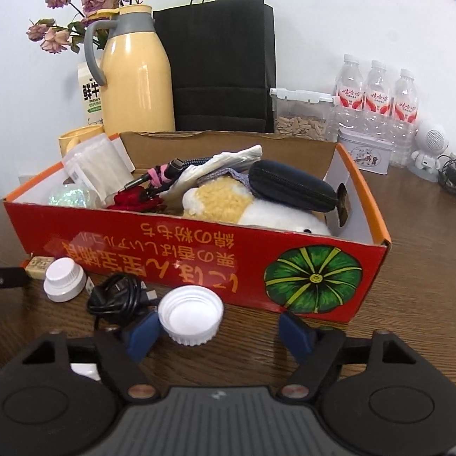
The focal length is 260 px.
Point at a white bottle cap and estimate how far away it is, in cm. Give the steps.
Location: (190, 310)
Edges: (159, 303), (218, 325)
Size in pixels = sqrt((218 - 159)^2 + (325 - 303)^2) = 63 px
Real size ≈ 4.1 cm
Distance from the camera = focal length * real size / size in pixels = 260 * 4.1 / 63 = 16.9 cm
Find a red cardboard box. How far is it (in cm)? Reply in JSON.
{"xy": [321, 277], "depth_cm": 14.5}
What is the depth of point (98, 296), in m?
0.172
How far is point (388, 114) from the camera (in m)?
0.400
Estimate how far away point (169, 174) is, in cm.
23.5
